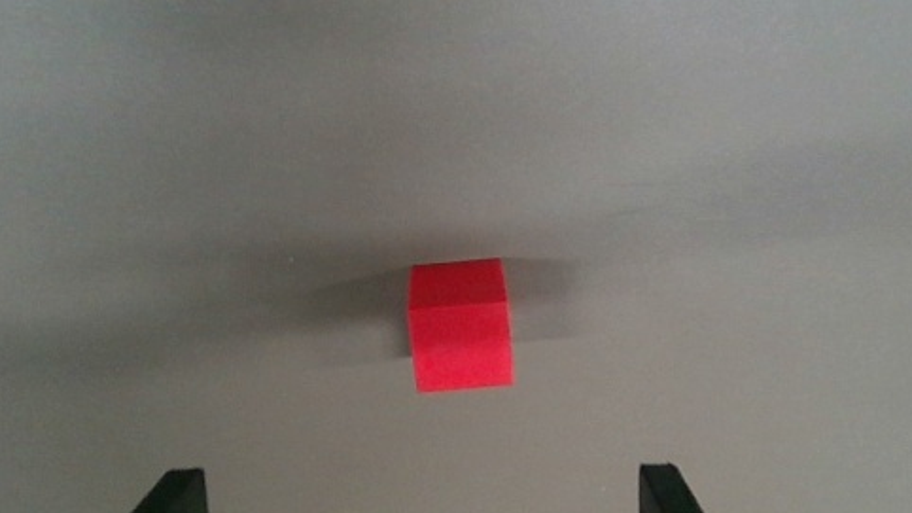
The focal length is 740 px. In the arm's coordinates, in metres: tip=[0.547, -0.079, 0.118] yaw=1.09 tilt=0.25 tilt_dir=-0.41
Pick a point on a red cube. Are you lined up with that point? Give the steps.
Red cube: at (462, 324)
Where the gripper would land: (434, 253)
Error right in the picture ≈ 0.010 m
Error up in the picture ≈ -0.012 m
Picture right, in the arm's axes = (cos(yaw), sin(yaw)) = (cos(1.09), sin(1.09)) = (0.462, 0.887)
Picture up, in the arm's axes = (-sin(yaw), cos(yaw)) = (-0.887, 0.462)
Move = error right × picture right + error up × picture up = 0.010 × (0.462, 0.887) + (-0.012) × (-0.887, 0.462) = (0.015, 0.003) m
Target = tip + move = (0.547, -0.079) + (0.015, 0.003) = (0.562, -0.076) m
Length of the move = √(0.015² + 0.003²) = 0.015 m
Lined up (within 0.02 m)? 0.015 < 0.02, so yes
